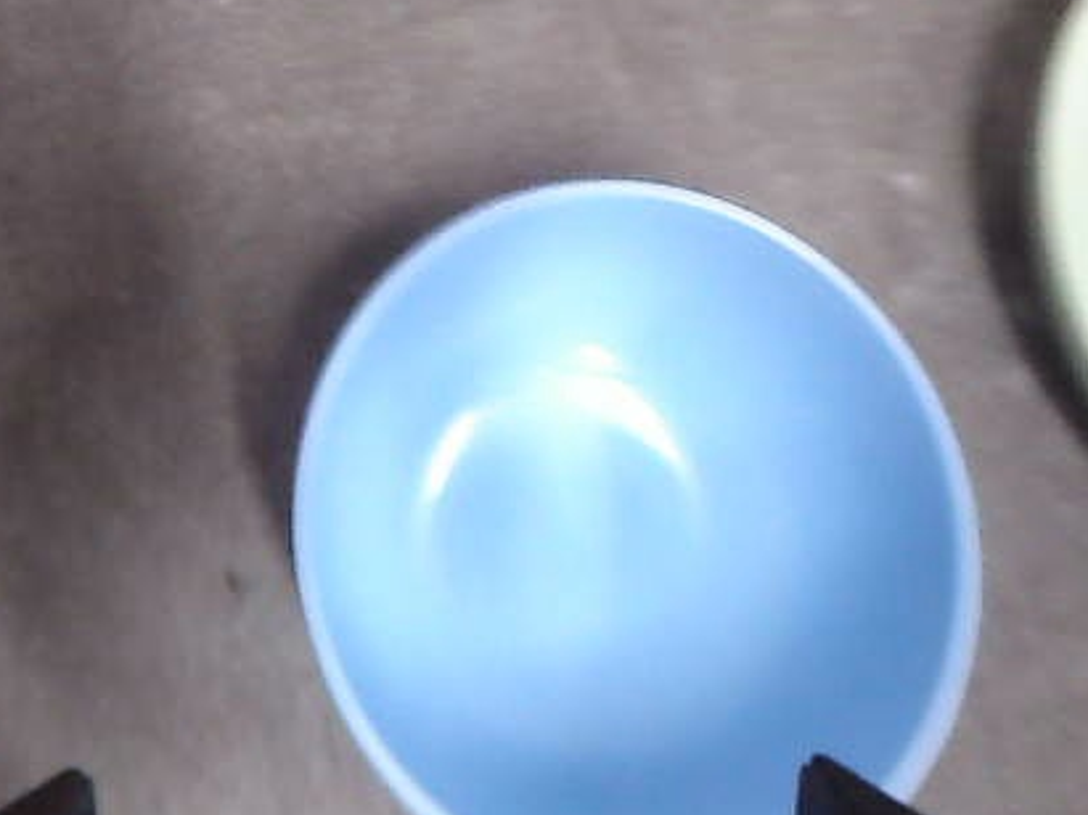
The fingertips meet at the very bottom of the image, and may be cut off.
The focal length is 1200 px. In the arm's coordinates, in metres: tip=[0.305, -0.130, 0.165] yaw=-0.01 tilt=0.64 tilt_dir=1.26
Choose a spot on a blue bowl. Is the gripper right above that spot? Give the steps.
Blue bowl: at (639, 535)
Where the gripper would land: (315, 805)
Offset right in the picture ≈ 0.072 m
Offset up in the picture ≈ 0.061 m
Picture right, in the arm's axes = (cos(yaw), sin(yaw)) = (cos(-0.01), sin(-0.01)) = (1.000, -0.010)
Picture up, in the arm's axes = (-sin(yaw), cos(yaw)) = (0.010, 1.000)
Move = offset right * picture right + offset up * picture up = 0.072 * (1.000, -0.010) + 0.061 * (0.010, 1.000) = (0.073, 0.060) m
Target = tip + move = (0.305, -0.130) + (0.073, 0.060) = (0.378, -0.070) m
Length of the move = sqrt(0.073^2 + 0.060^2) = 0.094 m
Lined up (within 0.02 m)? 0.094 >= 0.02, so no
